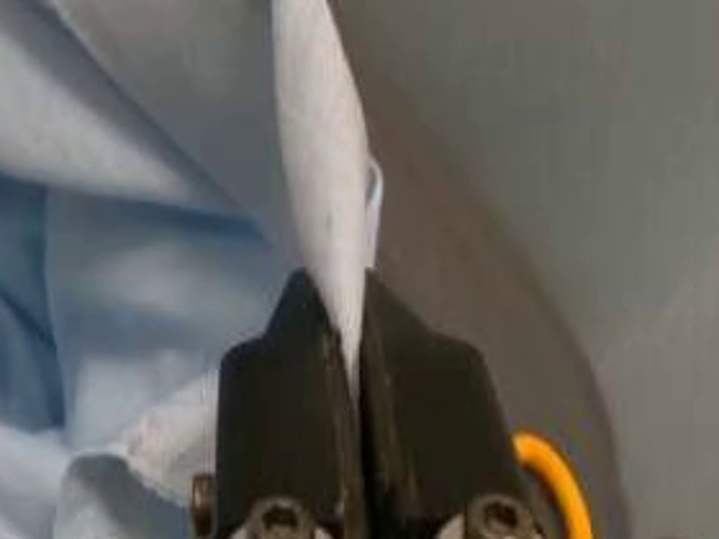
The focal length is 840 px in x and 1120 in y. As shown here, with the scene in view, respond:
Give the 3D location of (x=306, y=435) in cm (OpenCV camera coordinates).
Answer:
(-0.7, 1.6, 10.4)

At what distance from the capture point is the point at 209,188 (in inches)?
5.84

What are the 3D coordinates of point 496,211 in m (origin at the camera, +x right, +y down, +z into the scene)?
(0.084, -0.026, 0.536)

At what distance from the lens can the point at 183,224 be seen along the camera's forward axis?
156mm

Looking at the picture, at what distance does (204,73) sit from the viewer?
13.7 centimetres

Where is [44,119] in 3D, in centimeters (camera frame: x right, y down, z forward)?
(-5.7, -2.1, 14.7)

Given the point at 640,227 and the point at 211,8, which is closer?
the point at 211,8

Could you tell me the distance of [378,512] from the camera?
0.100 m

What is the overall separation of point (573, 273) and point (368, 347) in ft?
1.459

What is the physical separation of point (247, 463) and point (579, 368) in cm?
45.0

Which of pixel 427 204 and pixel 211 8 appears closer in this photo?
pixel 211 8

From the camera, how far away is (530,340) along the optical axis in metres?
0.490

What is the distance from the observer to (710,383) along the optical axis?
485mm

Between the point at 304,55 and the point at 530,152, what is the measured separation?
0.410 meters

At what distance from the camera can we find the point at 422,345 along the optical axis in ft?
0.394

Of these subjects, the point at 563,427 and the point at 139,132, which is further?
the point at 563,427

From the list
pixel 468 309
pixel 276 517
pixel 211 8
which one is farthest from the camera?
pixel 468 309

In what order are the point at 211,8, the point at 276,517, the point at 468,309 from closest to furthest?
1. the point at 276,517
2. the point at 211,8
3. the point at 468,309

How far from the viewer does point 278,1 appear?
12.6cm

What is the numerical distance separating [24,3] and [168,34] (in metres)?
0.028

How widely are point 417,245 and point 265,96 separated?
300mm

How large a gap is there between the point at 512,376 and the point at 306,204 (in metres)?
0.338

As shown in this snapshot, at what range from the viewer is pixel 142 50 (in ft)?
0.447
